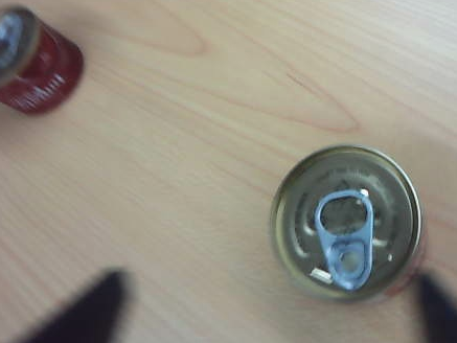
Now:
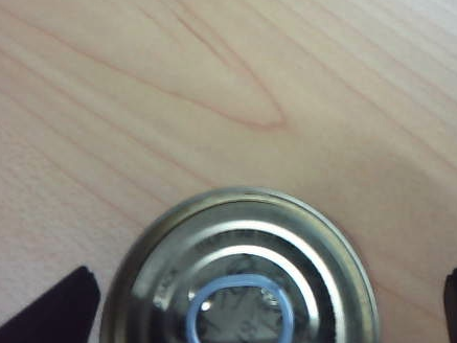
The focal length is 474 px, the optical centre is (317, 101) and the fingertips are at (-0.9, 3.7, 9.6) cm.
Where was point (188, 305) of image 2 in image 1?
[315, 210]
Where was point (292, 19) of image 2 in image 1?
[356, 65]
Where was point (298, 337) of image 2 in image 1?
[376, 218]
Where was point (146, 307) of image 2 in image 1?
[292, 214]
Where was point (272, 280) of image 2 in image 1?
[359, 192]
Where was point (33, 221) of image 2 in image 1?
[209, 203]
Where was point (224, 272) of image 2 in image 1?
[333, 191]
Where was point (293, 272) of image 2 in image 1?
[371, 187]
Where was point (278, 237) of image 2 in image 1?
[361, 170]
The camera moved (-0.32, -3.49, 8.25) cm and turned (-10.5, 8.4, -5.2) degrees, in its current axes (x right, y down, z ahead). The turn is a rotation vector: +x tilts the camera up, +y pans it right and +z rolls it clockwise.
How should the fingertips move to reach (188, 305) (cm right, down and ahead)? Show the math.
In image 1: (315, 210)
Lens distortion: small
Corrected for the turn = (315, 210) rotated by (10.5, -8.4, 5.2) degrees = (240, 118)
Shift in y = 118 - 305 = -187 px
Pixels from centre = 118 - 101 = 17 px
Depth = (focal length * move down - pixels from centre * move ahead) / shift = (474 * (-3.49) - 17 * 8.25) / (-187) = (-1654.26 - 140.25) / (-187) = -1794.51 / (-187) = 9.6 cm
Right of the camera = (x - centre x) * depth / focal length = (188 - 317) * 9.6 / 474 = -2.6 cm
Down from the camera = (y - centre y) * depth / focal length = (305 - 101) * 9.6 / 474 = 4.1 cm
Offset = (right, down, depth) - fingertips = (-2.6, 4.1, 9.6) - (-0.9, 3.7, 9.6) = (-1.7, 0.4, 0.0) cm
Between the fingers? yes
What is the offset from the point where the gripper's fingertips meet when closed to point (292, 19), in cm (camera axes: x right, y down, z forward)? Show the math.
In image 1: (356, 65)
Lens distortion: small
Corrected for the turn = (356, 65) rotated by (10.5, -8.4, 5.2) degrees = (294, -24)
Shift in y = -24 - 19 = -43 px
Pixels from centre = -24 - 101 = -125 px
Depth = (focal length * move down - pixels from centre * move ahead) / shift = (474 * (-3.49) - (-125) * 8.25) / (-43) = (-1654.26 - (-1031.25)) / (-43) = -623.01 / (-43) = 14.5 cm
Right of the camera = (x - centre x) * depth / focal length = (292 - 317) * 14.5 / 474 = -0.8 cm
Down from the camera = (y - centre y) * depth / focal length = (19 - 101) * 14.5 / 474 = -2.5 cm
Offset = (right, down, depth) - fingertips = (-0.8, -2.5, 14.5) - (-0.9, 3.7, 9.6) = (0.1, -6.2, 4.9) cm
Between the fingers? no
